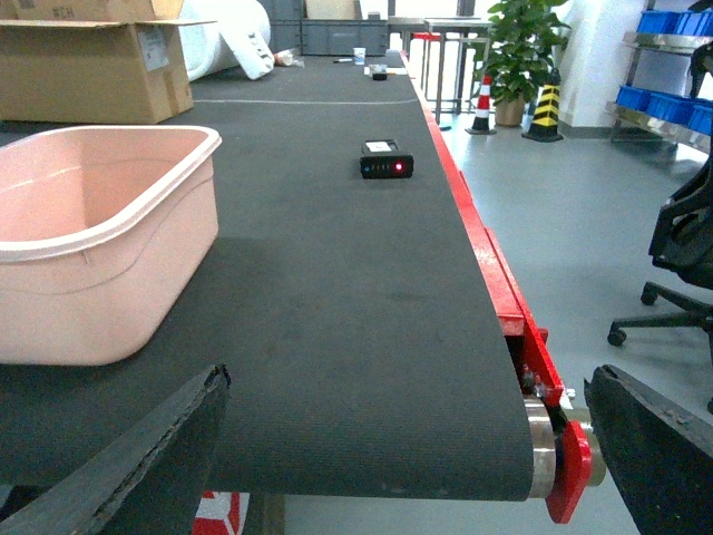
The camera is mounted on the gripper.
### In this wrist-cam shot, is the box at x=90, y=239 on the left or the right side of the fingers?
Left.

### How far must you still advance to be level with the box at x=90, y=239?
20.2 centimetres.

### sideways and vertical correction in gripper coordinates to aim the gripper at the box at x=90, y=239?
Left: 20.2 centimetres and down: 6.1 centimetres.

